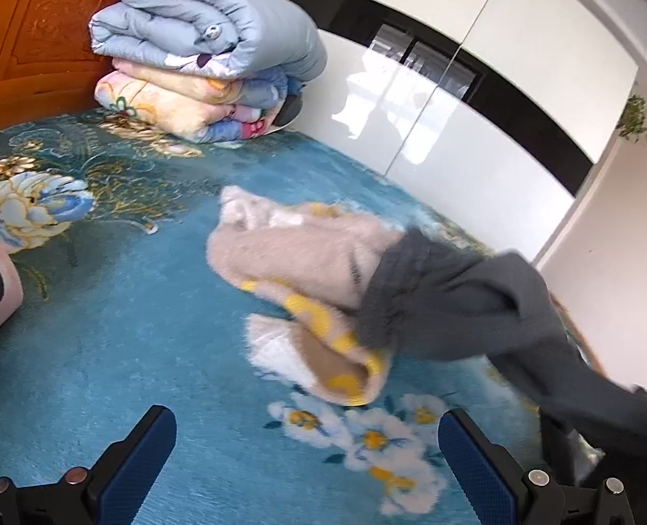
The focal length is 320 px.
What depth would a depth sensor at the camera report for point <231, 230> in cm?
34.0

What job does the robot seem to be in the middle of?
Handling or tidying clothes on a bed

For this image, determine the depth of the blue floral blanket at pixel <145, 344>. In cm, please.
20.9

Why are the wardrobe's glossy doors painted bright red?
They're white, with a black band.

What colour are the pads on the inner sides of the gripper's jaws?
The gripper pads are dark blue.

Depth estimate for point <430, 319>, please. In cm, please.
25.2

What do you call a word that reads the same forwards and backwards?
A palindrome

